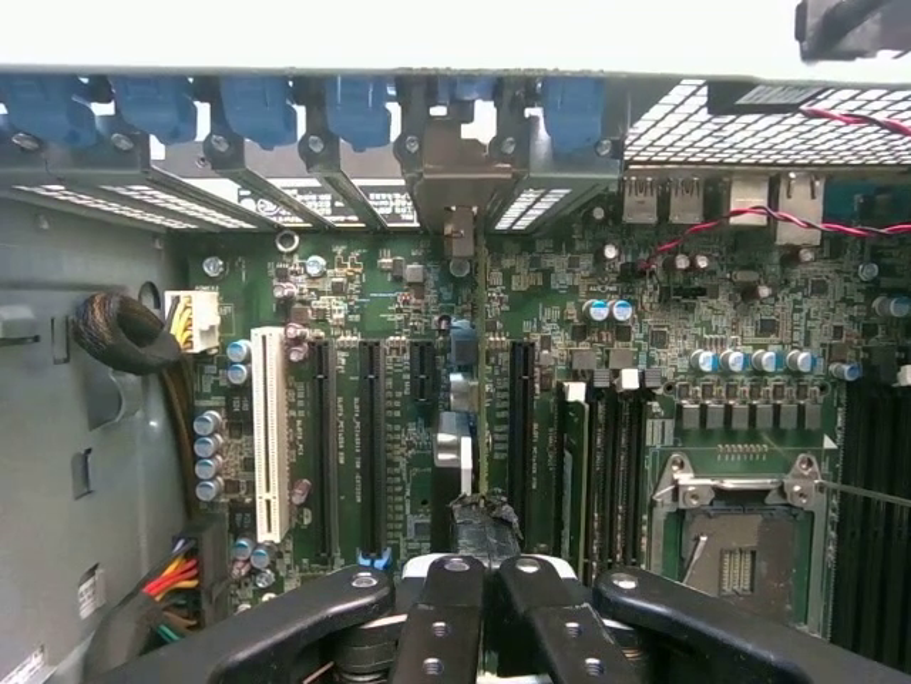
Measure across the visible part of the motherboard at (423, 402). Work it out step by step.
Physical span ≈ 27.3 cm
Endpoints: (196, 393), (841, 421)
Span in the image = √((841 − 196)² + (421 − 393)²) = 646 px
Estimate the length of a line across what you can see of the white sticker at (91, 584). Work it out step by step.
Physical span ≈ 1.5 cm
Endpoints: (91, 567), (91, 614)
Span in the image = 614 − 567 = 47 px
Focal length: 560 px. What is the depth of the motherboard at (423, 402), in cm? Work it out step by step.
Depth = focal length × physical span ÷ span in the image = 560 × 27.3 ÷ 646 = 23.7 cm
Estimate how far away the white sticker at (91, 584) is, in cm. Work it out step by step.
Depth = focal length × physical span ÷ span in the image = 560 × 1.5 ÷ 47 = 17.9 cm
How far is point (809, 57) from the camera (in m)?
0.079
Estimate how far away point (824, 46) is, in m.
0.079
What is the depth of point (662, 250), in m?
0.220
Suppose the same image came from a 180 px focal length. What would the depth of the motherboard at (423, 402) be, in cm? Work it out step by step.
Depth = focal length × physical span ÷ span in the image = 180 × 27.3 ÷ 646 = 7.6 cm
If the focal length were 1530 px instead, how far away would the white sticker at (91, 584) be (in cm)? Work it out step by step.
Depth = focal length × physical span ÷ span in the image = 1530 × 1.5 ÷ 47 = 48.8 cm
